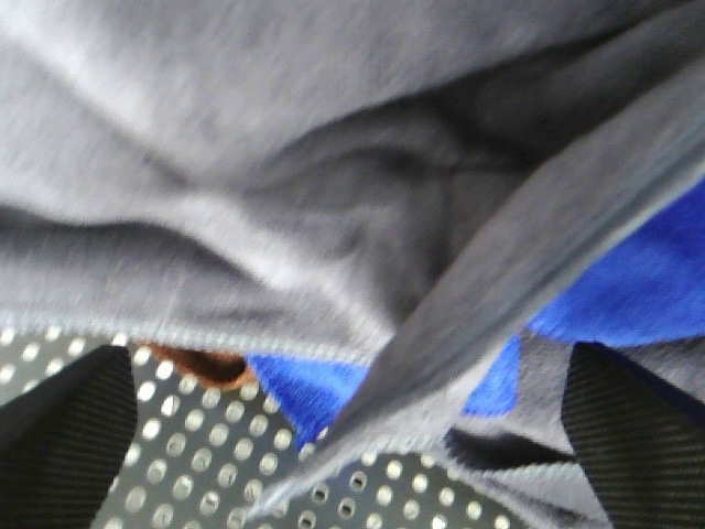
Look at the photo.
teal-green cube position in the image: not visible
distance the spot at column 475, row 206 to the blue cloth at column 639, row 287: 4.2 cm
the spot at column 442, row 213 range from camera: 14.0 cm
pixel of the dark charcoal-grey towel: column 277, row 187
